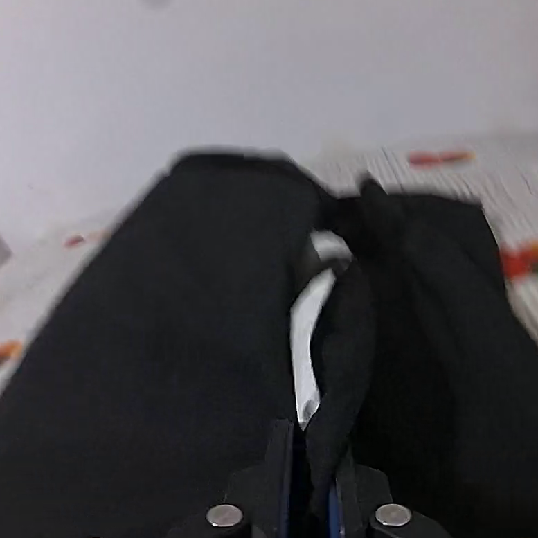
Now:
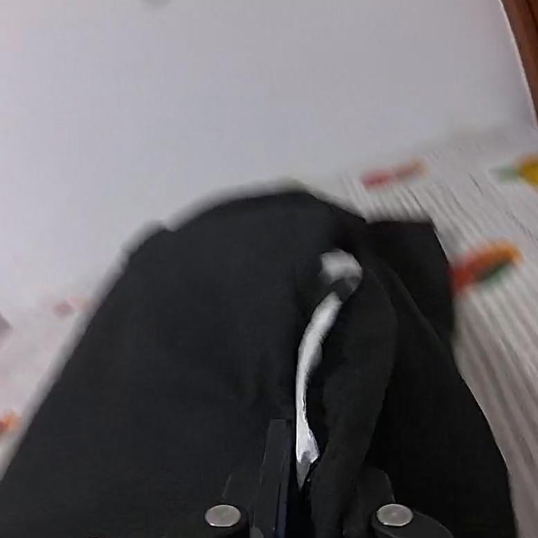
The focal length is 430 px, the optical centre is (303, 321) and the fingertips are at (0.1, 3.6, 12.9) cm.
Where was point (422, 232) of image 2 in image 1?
[472, 216]
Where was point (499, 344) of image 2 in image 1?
out of view
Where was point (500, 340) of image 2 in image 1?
out of view
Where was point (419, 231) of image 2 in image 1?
[469, 214]
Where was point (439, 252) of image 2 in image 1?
[489, 236]
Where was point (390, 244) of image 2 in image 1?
[442, 220]
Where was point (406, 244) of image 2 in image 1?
[456, 223]
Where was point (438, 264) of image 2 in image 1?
[489, 247]
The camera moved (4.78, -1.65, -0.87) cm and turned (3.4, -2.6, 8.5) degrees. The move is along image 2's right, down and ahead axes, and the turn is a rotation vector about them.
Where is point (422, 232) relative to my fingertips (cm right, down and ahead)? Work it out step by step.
Match in image 1: (472, 216)
Lens distortion: too large to triangulate
Depth ≈ 31.0 cm
Right of the camera ≈ 9.0 cm
Down from the camera ≈ -6.7 cm
Offset = (right, down, depth) - fingertips = (9.0, -6.7, 31.0) - (0.1, 3.6, 12.9) = (8.9, -10.3, 18.1) cm
If I closed now, would that point be between the fingertips? no
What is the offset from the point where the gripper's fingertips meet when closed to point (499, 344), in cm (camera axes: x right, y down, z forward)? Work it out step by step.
Match in image 1: out of view, so can't triangulate
Depth ≈ 21.7 cm
Right of the camera ≈ 10.7 cm
Down from the camera ≈ 1.2 cm
Offset = (right, down, depth) - fingertips = (10.7, 1.2, 21.7) - (0.1, 3.6, 12.9) = (10.6, -2.4, 8.8) cm
If I closed now, would that point be between the fingertips? no
